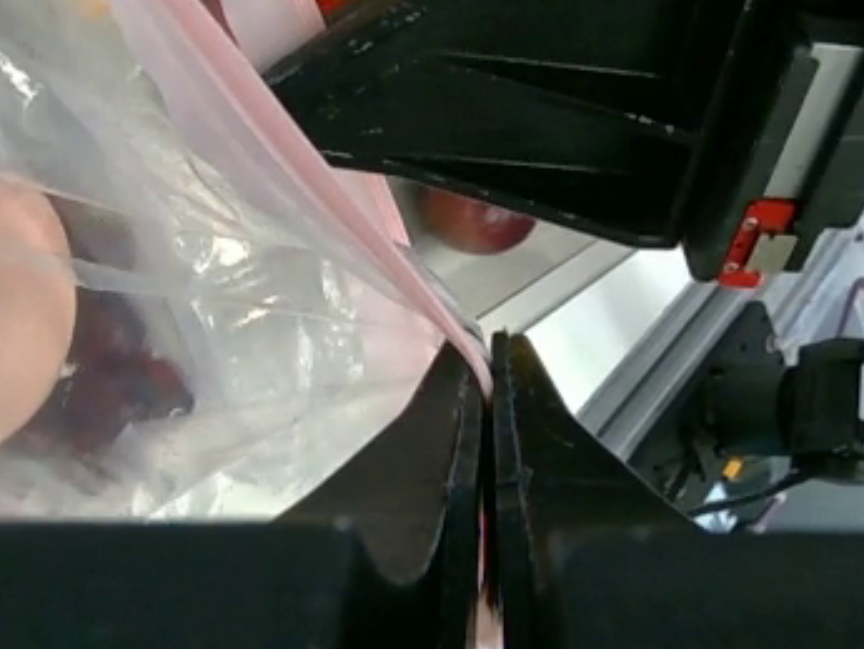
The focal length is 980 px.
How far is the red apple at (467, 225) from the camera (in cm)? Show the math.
Real span ≈ 5.4 cm
Endpoints: (419, 210), (522, 242)
Apparent span = √((522 − 419)² + (242 − 210)²) = 108 px
Distance from the camera = focal length × real span ÷ apparent span = 980 × 5.4 ÷ 108 = 49.0 cm
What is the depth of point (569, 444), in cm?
9.7
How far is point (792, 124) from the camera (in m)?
0.15
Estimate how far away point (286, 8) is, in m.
0.17
